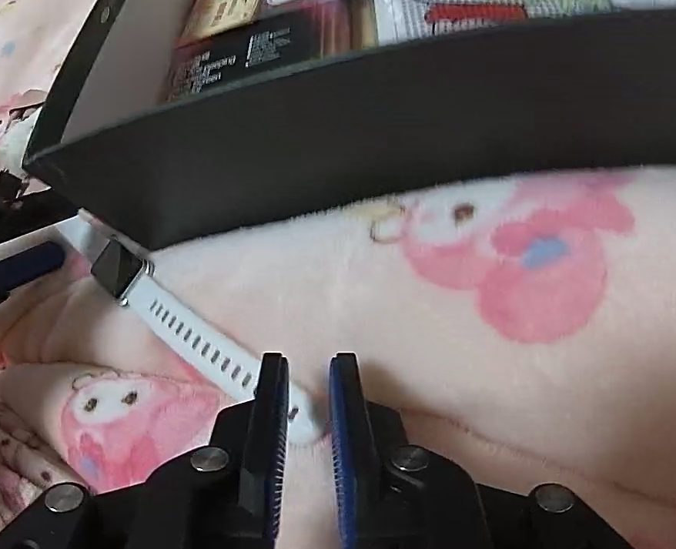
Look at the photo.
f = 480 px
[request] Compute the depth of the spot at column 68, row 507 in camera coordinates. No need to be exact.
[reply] Approximately 6 centimeters
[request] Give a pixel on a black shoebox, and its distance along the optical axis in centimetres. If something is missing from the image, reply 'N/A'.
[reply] column 453, row 155, 14 centimeters
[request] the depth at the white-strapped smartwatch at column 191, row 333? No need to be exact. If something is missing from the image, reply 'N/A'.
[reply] Approximately 17 centimeters
